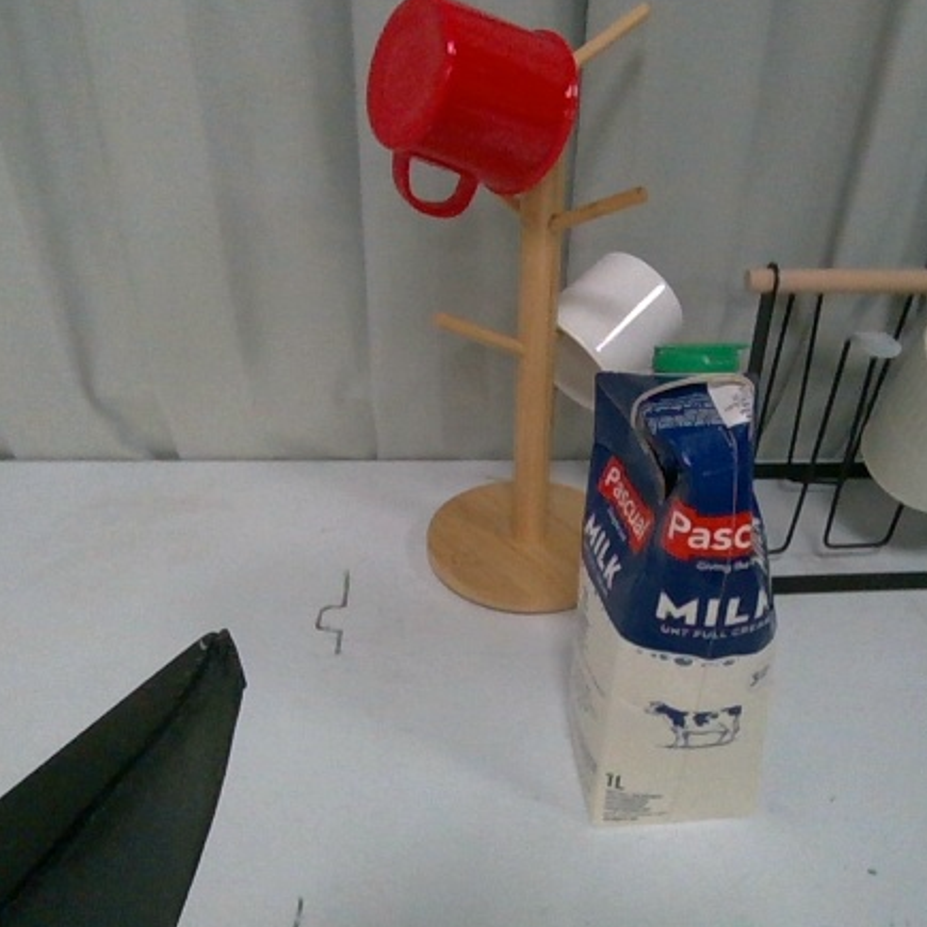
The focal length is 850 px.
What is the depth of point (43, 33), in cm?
45.2
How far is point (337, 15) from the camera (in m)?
0.45
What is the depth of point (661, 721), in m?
0.32
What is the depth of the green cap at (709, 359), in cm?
30.0
